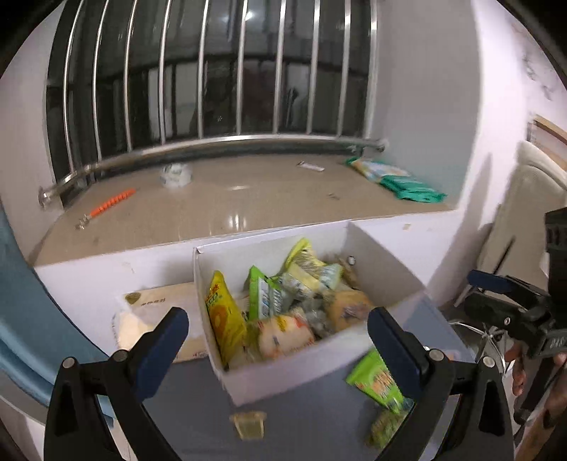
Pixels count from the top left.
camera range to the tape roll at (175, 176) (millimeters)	502
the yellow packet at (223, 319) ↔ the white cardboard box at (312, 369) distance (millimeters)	129
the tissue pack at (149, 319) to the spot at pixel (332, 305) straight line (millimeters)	257
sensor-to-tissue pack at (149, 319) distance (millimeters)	235
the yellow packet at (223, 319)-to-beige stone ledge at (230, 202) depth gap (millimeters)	173
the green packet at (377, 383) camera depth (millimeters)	236
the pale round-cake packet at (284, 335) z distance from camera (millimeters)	255
